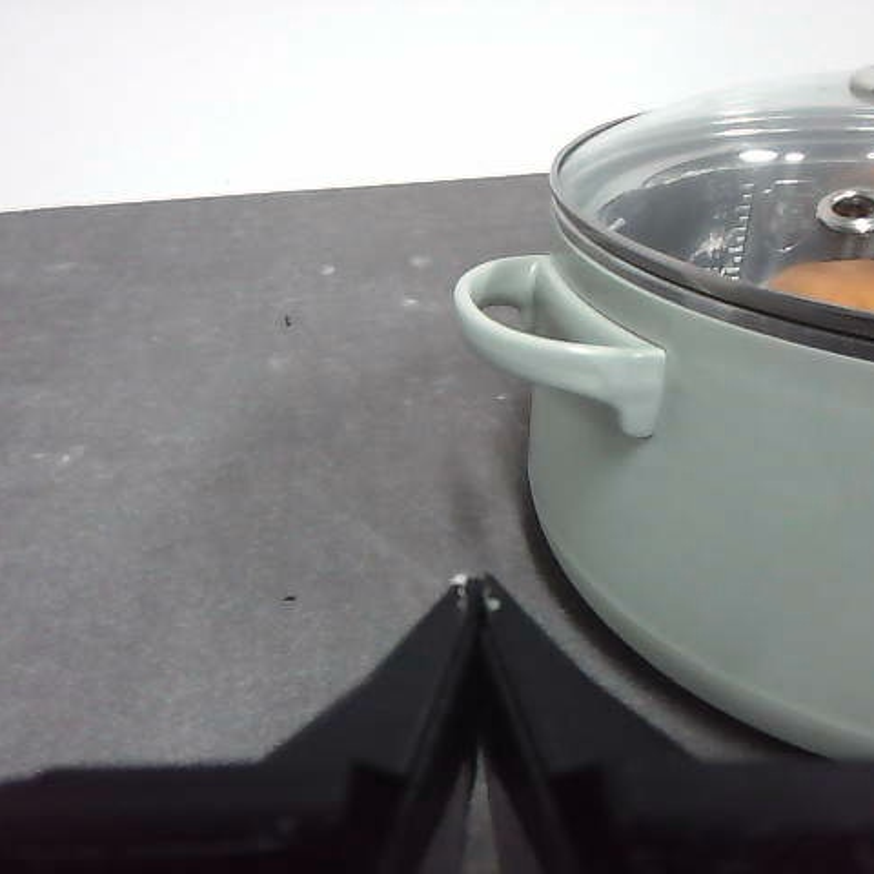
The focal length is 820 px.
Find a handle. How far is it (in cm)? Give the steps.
Position in the image: (563, 339)
Edges: (533, 383), (594, 311)
Size in the image = √((594 - 533)² + (383 - 311)²) = 94 px
Actual size ≈ 2.6 cm
Distance from the camera = focal length · actual size / size in the image = 820 · 2.6 / 94 = 22.7 cm
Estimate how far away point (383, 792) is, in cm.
6.6
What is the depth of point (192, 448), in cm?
39.2
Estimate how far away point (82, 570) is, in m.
0.322
